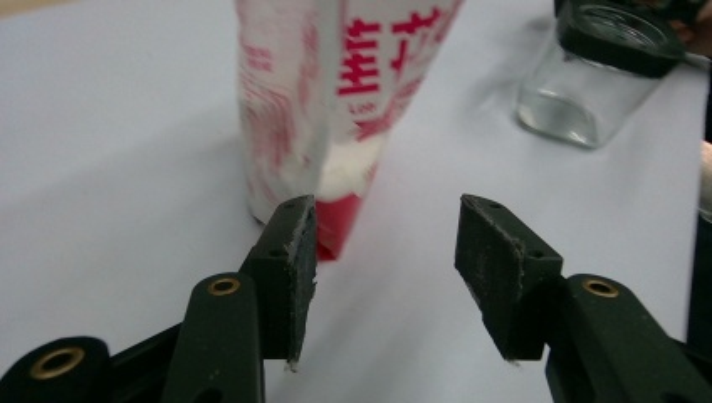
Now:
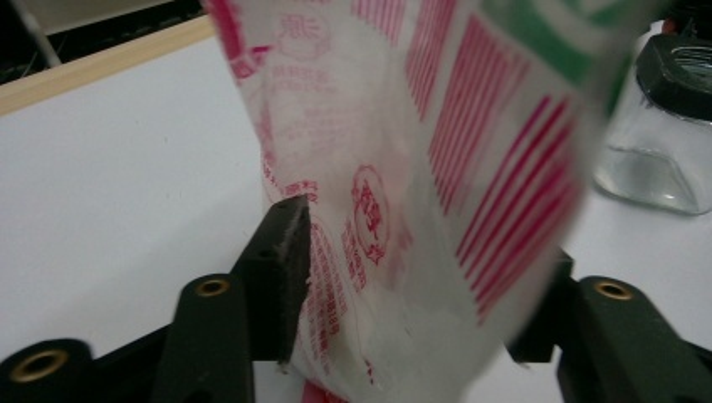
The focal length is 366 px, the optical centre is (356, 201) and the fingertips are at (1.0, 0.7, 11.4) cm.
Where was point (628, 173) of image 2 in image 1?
[548, 115]
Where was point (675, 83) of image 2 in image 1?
[576, 29]
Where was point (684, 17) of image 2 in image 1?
out of view
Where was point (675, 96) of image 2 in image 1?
[577, 40]
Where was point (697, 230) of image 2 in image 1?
[595, 161]
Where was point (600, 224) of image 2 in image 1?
[518, 151]
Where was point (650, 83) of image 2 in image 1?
[561, 30]
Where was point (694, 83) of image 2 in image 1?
[589, 29]
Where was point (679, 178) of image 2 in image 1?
[588, 122]
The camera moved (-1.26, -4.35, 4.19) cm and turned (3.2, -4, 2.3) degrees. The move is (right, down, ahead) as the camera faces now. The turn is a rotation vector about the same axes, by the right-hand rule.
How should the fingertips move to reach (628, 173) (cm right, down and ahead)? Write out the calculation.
In image 1: (548, 115)
Lens distortion: small
With the camera's turn undone = (548, 115) rotated by (-3.2, 4, -2.3) degrees = (576, 125)
Disparity in x = 576 - 628 = -52 px
Pixels from centre = 576 - 356 = 220 px
Depth = (focal length * move right - pixels from centre * move ahead) / disparity = (366 * (-1.26) - 220 * 4.19) / (-52) = (-461.16 - 921.8) / (-52) = -1382.96 / (-52) = 26.6 cm
Right of the camera ≈ 20.1 cm
Down from the camera ≈ -2.0 cm
Offset = (right, down, depth) - fingertips = (20.1, -2.0, 26.6) - (1.0, 0.7, 11.4) = (19.1, -2.7, 15.2) cm
Is that point where the fingertips would close? no
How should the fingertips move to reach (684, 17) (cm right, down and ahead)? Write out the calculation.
In image 1: out of view, so can't triangulate
Depth by eye ≈ 23.4 cm
Right of the camera ≈ 21.1 cm
Down from the camera ≈ -11.9 cm
Offset = (right, down, depth) - fingertips = (21.1, -11.9, 23.4) - (1.0, 0.7, 11.4) = (20.1, -12.6, 12.0) cm
Is that point where the fingertips would close? no
